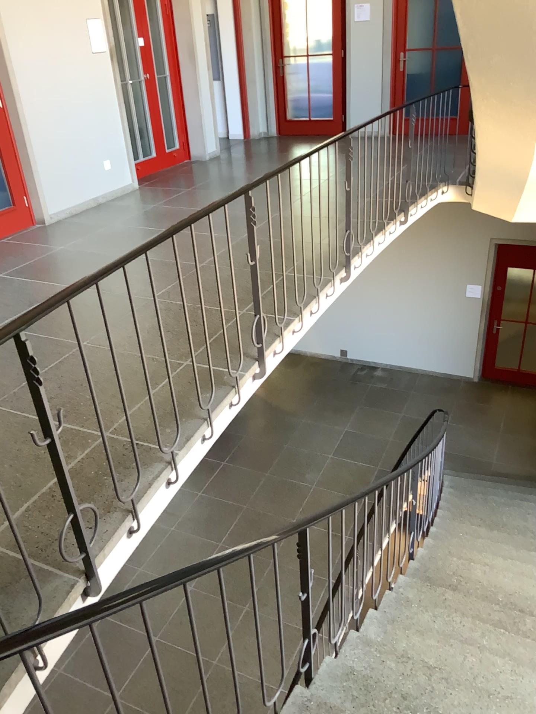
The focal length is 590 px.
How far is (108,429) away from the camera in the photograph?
2463mm

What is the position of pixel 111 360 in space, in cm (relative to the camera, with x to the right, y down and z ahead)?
(-49, 3, 188)

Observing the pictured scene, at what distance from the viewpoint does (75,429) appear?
2.43 meters

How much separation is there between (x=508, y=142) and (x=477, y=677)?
2.99 meters

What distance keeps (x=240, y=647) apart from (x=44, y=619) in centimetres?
64

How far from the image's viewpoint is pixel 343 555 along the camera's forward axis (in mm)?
2736

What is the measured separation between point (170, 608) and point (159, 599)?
0.04m

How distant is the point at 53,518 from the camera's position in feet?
6.96

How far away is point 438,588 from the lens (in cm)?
379

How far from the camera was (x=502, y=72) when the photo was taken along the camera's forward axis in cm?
280

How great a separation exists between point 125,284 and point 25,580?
105 cm

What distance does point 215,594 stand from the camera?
5.97 feet

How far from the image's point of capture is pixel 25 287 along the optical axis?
13.9 feet

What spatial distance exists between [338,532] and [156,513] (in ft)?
2.64

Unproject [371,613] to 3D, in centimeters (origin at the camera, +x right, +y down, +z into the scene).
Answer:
(57, 145, 324)

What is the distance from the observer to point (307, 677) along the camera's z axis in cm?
257

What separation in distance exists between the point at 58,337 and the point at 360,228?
238 cm

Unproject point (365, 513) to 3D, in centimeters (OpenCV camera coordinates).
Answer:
(51, 85, 308)
